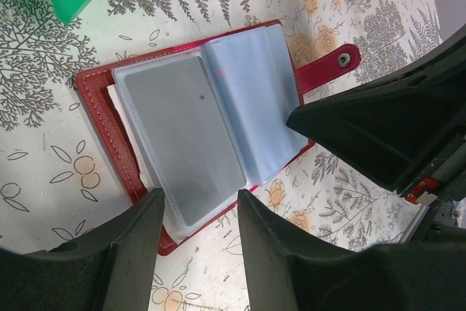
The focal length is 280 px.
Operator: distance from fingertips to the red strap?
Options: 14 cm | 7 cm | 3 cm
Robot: 14 cm
